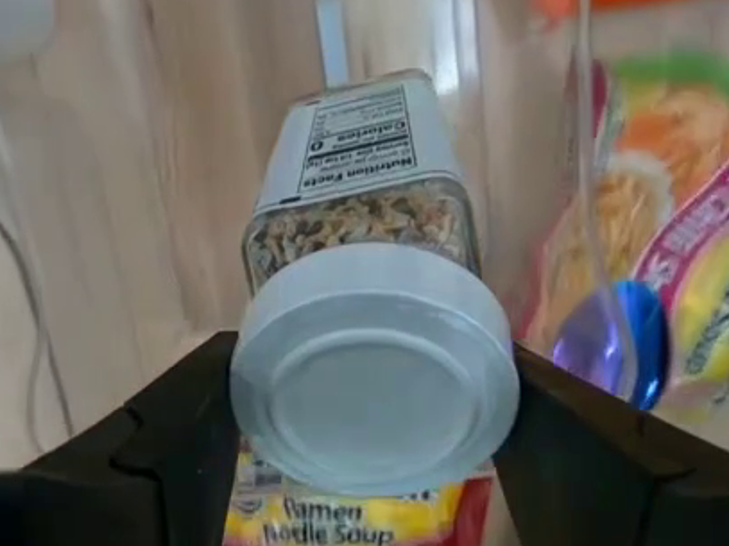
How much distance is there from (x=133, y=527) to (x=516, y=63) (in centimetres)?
22.8

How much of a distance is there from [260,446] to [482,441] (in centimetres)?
3.5

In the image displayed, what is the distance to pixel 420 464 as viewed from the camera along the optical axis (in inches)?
3.68

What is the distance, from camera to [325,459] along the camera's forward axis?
9.3 centimetres

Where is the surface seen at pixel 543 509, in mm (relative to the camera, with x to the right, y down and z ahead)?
(24, 32, 83)

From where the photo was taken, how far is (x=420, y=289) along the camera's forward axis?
0.265 feet

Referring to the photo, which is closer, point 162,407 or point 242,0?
point 162,407

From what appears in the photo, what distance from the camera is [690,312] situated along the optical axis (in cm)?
22.9

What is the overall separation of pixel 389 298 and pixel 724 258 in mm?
190

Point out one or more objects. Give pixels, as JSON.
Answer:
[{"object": "small glass jar", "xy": [360, 206]}]

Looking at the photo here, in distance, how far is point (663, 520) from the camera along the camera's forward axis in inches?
2.39

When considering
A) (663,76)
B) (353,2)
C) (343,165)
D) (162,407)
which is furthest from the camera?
(353,2)

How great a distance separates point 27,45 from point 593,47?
0.228 meters

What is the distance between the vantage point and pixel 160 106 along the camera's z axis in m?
0.236

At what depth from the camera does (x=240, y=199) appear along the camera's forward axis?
24.9 centimetres

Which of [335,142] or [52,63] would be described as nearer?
[335,142]

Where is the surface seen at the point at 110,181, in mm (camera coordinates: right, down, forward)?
(-111, -40, 244)

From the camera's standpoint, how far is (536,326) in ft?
0.738
